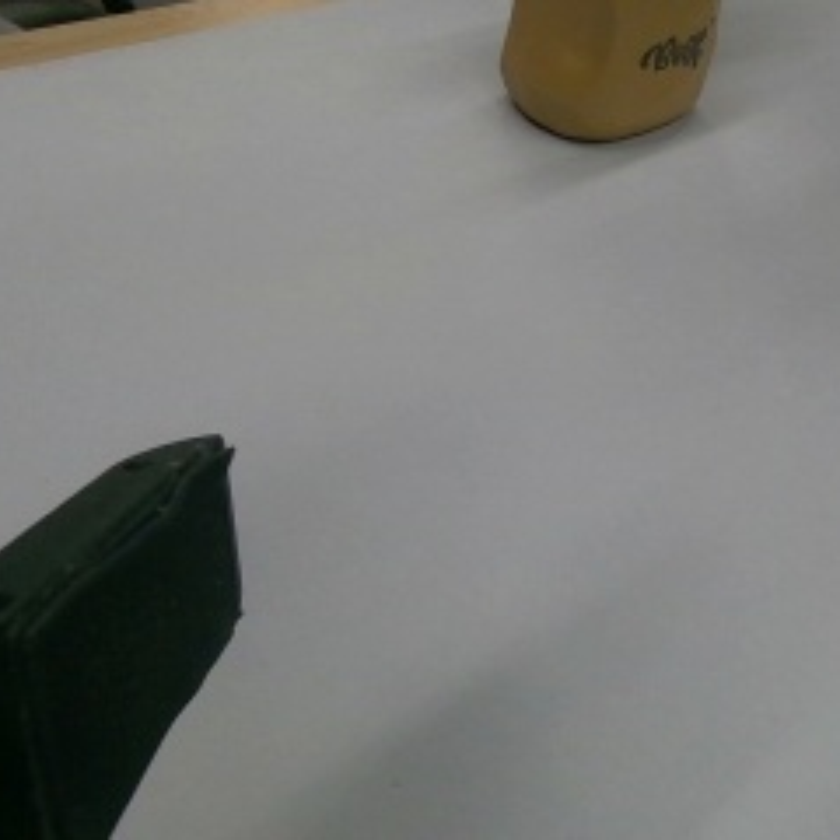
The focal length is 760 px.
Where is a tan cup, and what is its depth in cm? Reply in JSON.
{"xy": [607, 61], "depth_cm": 27.2}
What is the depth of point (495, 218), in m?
0.257
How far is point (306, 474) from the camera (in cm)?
17.9
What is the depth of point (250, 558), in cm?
16.3
